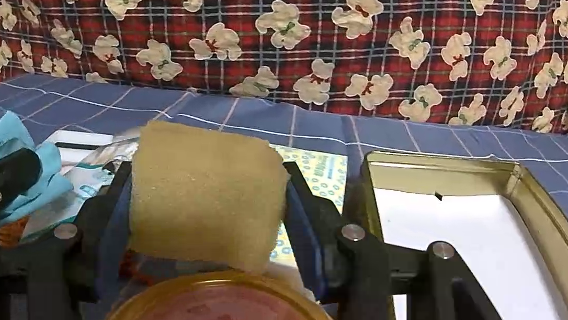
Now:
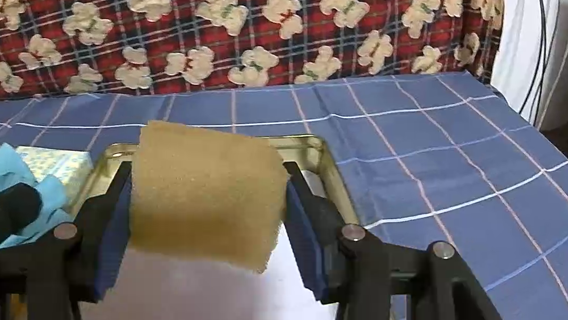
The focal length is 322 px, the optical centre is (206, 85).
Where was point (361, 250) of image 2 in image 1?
on the gripper
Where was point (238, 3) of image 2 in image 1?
[424, 39]
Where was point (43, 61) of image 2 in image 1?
[217, 53]
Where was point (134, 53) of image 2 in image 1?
[322, 66]
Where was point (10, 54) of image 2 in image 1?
[178, 37]
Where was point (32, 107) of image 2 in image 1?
[188, 100]
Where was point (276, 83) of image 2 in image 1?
[435, 120]
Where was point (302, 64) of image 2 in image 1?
[458, 107]
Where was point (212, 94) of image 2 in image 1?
[386, 122]
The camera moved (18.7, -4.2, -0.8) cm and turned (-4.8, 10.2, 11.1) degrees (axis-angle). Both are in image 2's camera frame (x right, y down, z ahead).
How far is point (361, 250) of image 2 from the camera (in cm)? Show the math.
In image 1: it moves with the camera, so can't triangulate
Estimated depth ≈ 6.8 cm
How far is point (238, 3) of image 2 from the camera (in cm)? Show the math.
In image 1: (424, 39)
Lens distortion: too large to triangulate
Estimated depth ≈ 45.3 cm
